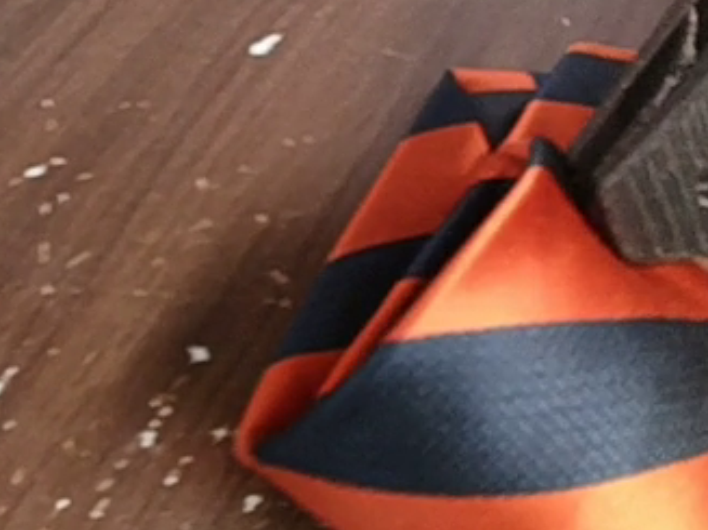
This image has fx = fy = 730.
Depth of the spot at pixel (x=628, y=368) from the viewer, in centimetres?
I'd estimate 9.6 centimetres.
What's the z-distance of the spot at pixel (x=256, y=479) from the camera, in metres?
The spot at pixel (x=256, y=479) sits about 0.126 metres away.
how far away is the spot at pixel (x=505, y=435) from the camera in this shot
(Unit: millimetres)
Around 91 millimetres.
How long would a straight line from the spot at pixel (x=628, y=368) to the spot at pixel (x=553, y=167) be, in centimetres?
Estimated: 3.3 centimetres.
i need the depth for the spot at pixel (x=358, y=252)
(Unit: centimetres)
It's about 14.3 centimetres away.
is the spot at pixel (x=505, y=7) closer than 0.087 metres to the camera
nope
